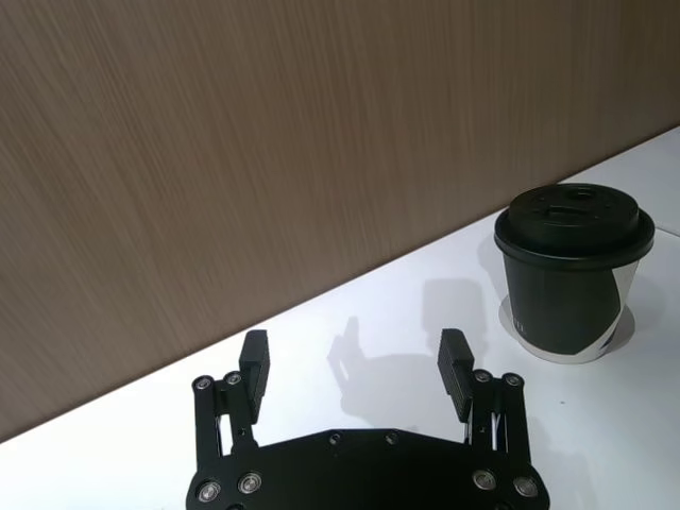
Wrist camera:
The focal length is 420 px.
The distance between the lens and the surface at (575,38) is 466mm.
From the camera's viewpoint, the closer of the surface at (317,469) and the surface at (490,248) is the surface at (317,469).
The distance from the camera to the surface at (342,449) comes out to 113mm.
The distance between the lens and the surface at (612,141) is 569mm.
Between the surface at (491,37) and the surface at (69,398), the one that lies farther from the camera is the surface at (491,37).
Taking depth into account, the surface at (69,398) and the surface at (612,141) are 687mm apart.
